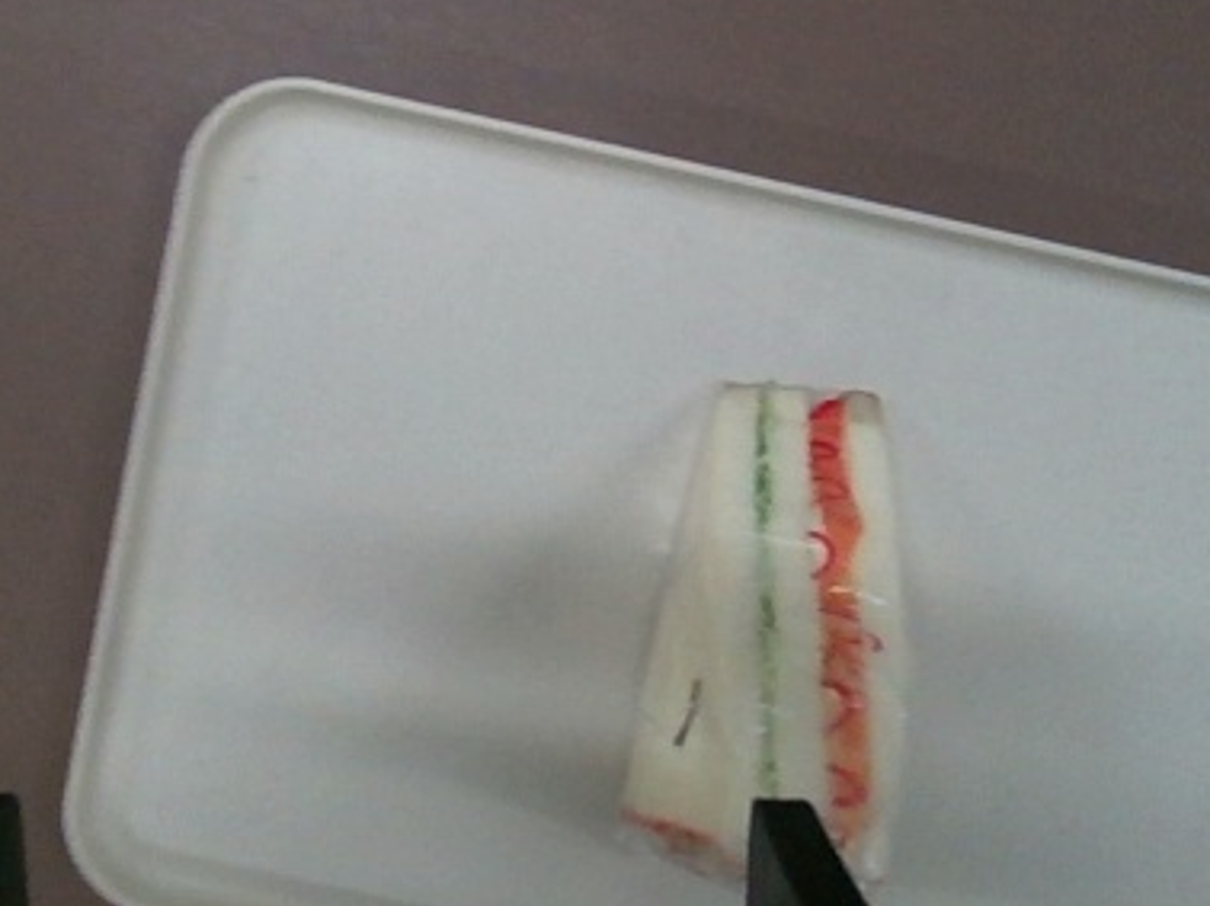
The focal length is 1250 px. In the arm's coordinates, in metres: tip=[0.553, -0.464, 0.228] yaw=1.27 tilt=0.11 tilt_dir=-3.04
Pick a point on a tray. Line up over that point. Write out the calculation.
Tray: pixel (382, 465)
Where the gripper would land: (476, 535)
Offset right in the image ≈ -0.029 m
Offset up in the image ≈ 0.022 m
Image right, in the arm's axes = (cos(yaw), sin(yaw)) = (cos(1.27), sin(1.27)) = (0.296, 0.955)
Image up, in the arm's axes = (-sin(yaw), cos(yaw)) = (-0.955, 0.296)
Move = offset right × image right + offset up × image up = -0.029 × (0.296, 0.955) + 0.022 × (-0.955, 0.296) = (-0.030, -0.021) m
Target = tip + move = (0.553, -0.464) + (-0.030, -0.021) = (0.523, -0.485) m
Length of the move = √((-0.030)² + (-0.021)²) = 0.037 m
Lined up before moving (within 0.02 m)? 0.037 ≥ 0.02, so no
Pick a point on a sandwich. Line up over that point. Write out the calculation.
Sandwich: pixel (773, 667)
Where the gripper would land: (476, 535)
Offset right in the image ≈ 0.079 m
Offset up in the image ≈ -0.024 m
Image right, in the arm's axes = (cos(yaw), sin(yaw)) = (cos(1.27), sin(1.27)) = (0.296, 0.955)
Image up, in the arm's axes = (-sin(yaw), cos(yaw)) = (-0.955, 0.296)
Move = offset right × image right + offset up × image up = 0.079 × (0.296, 0.955) + (-0.024) × (-0.955, 0.296) = (0.046, 0.068) m
Target = tip + move = (0.553, -0.464) + (0.046, 0.068) = (0.599, -0.396) m
Length of the move = √(0.046² + 0.068²) = 0.082 m
Lined up before moving (within 0.02 m)? 0.082 ≥ 0.02, so no
